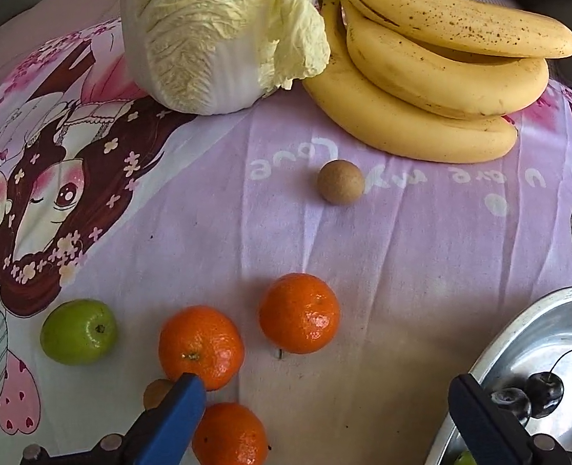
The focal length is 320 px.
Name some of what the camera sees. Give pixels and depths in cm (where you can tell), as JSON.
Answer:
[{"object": "green fruit", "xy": [79, 330], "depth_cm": 13.1}, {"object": "napa cabbage", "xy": [219, 20]}, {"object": "small brown round fruit", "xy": [341, 182], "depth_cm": 16.0}]

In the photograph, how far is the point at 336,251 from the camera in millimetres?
164

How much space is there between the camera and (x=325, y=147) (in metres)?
0.189

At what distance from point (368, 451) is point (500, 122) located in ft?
0.746

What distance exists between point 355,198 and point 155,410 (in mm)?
136

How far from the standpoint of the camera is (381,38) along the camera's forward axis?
0.475 feet

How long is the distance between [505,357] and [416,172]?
12.2 cm

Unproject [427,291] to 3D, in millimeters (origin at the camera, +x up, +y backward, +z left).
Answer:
(-29, -151, -74)

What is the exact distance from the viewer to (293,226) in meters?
0.169

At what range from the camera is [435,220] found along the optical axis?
16.8 cm

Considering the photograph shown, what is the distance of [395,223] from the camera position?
0.168m

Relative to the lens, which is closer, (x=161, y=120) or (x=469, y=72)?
(x=469, y=72)

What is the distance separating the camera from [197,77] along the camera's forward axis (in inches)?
6.08

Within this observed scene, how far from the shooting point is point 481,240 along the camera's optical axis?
0.160 meters

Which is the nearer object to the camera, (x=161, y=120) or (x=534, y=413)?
(x=534, y=413)

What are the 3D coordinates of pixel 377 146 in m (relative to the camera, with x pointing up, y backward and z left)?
(0.055, -0.185, -0.055)
